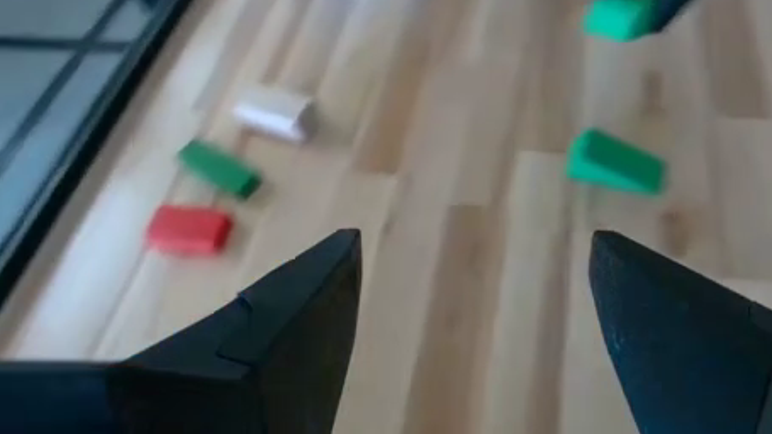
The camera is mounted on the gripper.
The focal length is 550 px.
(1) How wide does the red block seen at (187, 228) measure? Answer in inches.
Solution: 1.4 in
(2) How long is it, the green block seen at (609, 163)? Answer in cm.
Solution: 6.6 cm
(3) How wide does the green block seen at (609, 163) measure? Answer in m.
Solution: 0.033 m
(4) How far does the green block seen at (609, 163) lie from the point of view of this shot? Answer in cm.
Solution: 37.5 cm
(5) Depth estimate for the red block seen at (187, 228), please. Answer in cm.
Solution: 40.6 cm
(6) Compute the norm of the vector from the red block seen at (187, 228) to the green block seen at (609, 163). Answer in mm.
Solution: 308 mm
